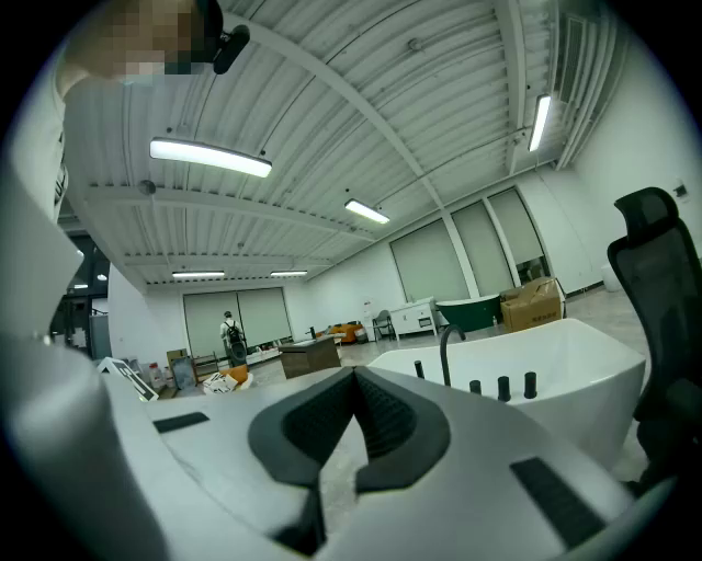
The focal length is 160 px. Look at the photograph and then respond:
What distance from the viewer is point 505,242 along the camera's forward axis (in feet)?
8.976

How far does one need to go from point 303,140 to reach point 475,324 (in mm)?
3975

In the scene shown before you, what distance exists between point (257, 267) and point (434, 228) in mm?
5061

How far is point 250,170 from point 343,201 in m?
1.773

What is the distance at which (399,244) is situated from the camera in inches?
175.02

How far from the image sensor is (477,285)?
3.216m

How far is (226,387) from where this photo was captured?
2066mm

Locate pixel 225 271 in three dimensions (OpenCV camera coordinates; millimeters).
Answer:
(-3696, -380, 4060)

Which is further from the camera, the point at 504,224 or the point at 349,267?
the point at 349,267

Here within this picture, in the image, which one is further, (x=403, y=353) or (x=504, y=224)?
(x=504, y=224)

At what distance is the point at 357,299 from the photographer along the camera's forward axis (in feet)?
17.681

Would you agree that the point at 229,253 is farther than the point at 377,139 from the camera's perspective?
Yes

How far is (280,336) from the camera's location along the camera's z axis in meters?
5.448

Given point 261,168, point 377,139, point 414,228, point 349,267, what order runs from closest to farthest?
1. point 261,168
2. point 377,139
3. point 414,228
4. point 349,267

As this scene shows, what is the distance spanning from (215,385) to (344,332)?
358.7 cm

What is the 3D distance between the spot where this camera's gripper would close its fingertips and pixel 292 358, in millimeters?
2296

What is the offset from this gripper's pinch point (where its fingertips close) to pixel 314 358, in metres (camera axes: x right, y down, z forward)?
(-0.471, 0.842, 1.756)

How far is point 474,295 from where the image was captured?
3235mm

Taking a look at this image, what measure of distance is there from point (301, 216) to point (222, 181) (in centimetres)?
140.1

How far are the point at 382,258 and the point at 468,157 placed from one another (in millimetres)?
3237

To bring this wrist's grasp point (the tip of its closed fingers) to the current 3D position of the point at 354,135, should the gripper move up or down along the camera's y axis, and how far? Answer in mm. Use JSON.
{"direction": "up", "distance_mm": 1815}

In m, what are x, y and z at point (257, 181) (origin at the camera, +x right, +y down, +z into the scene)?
(-1.284, -1.369, 1.807)

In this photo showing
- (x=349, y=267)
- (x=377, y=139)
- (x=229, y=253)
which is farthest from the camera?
(x=349, y=267)

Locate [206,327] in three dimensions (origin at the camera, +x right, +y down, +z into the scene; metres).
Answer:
(-4.454, 1.294, 3.958)

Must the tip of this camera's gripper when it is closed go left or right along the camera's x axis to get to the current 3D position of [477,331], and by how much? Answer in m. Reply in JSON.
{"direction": "right", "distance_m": 2.328}

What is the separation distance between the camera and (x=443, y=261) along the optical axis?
3710 mm

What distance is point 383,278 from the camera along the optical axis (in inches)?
187.85
